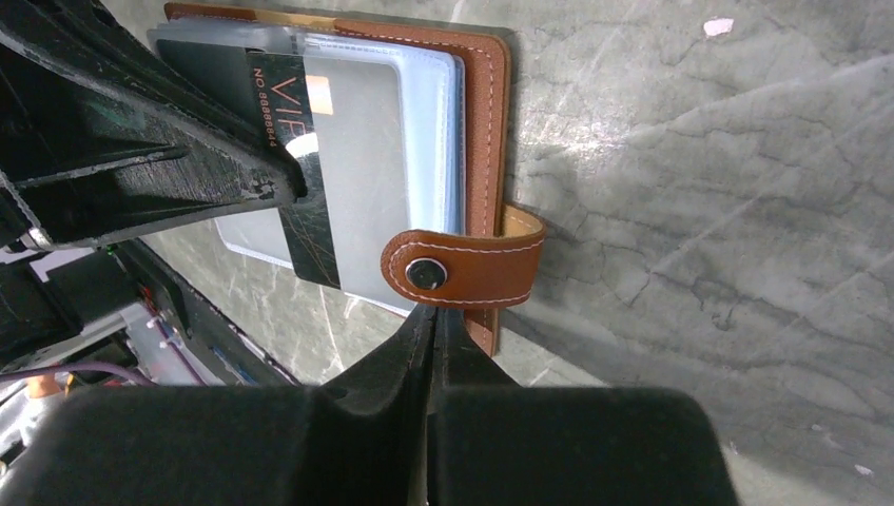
Based on this wrist cam shot, is the card holder at (485, 260) left of where the TCP is now? (Y/N)
Answer:
N.
